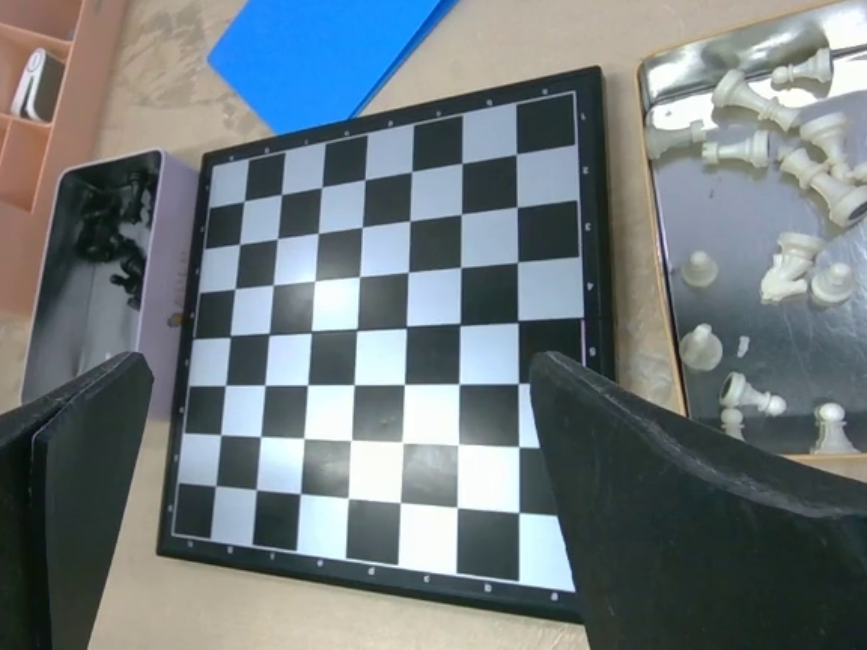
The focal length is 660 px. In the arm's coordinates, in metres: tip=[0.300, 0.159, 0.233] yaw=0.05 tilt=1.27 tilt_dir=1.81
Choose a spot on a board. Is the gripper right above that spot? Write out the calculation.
Board: pixel (401, 255)
Spot straight below the gripper: (559, 447)
Error right in the image ≈ -0.077 m
Error up in the image ≈ 0.114 m
Image right, in the arm's axes = (cos(yaw), sin(yaw)) = (cos(0.05), sin(0.05)) = (0.999, 0.050)
Image up, in the arm's axes = (-sin(yaw), cos(yaw)) = (-0.050, 0.999)
Move = error right × image right + error up × image up = -0.077 × (0.999, 0.050) + 0.114 × (-0.050, 0.999) = (-0.083, 0.110) m
New position = tip + move = (0.300, 0.159) + (-0.083, 0.110) = (0.217, 0.269) m
Length of the move = √((-0.083)² + 0.110²) = 0.138 m
Lined up (within 0.02 m)? 0.138 ≥ 0.02, so no
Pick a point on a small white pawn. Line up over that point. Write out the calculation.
Small white pawn: pixel (733, 94)
Spot straight below the gripper: (559, 447)
Error right in the image ≈ 0.102 m
Error up in the image ≈ 0.163 m
Image right, in the arm's axes = (cos(yaw), sin(yaw)) = (cos(0.05), sin(0.05)) = (0.999, 0.050)
Image up, in the arm's axes = (-sin(yaw), cos(yaw)) = (-0.050, 0.999)
Move = error right × image right + error up × image up = 0.102 × (0.999, 0.050) + 0.163 × (-0.050, 0.999) = (0.094, 0.168) m
New position = tip + move = (0.300, 0.159) + (0.094, 0.168) = (0.394, 0.327) m
Length of the move = √(0.094² + 0.168²) = 0.193 m
Lined up before moving (within 0.02 m)? 0.193 ≥ 0.02, so no
